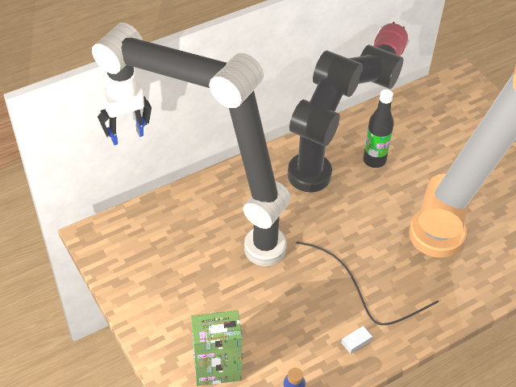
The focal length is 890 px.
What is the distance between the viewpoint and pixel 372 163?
2242 mm

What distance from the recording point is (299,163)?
85.50 inches

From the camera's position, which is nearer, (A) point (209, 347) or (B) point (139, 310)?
(A) point (209, 347)

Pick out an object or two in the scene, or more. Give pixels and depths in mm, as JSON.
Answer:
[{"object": "bottle", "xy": [379, 132], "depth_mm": 2154}]

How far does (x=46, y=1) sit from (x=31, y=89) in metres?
1.967

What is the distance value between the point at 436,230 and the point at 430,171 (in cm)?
27.2

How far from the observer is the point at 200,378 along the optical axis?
183.1cm

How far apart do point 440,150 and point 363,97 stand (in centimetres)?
42.1

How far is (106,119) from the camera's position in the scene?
78.13 inches

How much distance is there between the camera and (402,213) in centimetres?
216.1

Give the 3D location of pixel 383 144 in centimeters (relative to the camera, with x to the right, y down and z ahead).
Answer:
(30.9, -12.0, 218.8)

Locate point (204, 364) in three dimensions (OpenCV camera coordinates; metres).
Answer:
(-0.108, 0.346, 1.789)

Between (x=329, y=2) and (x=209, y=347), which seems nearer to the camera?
(x=209, y=347)

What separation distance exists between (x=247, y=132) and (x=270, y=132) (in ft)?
2.470

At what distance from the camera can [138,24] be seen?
3.706m

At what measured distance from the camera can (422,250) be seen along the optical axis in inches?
81.70

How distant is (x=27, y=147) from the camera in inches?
81.45

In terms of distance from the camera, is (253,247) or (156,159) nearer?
(253,247)
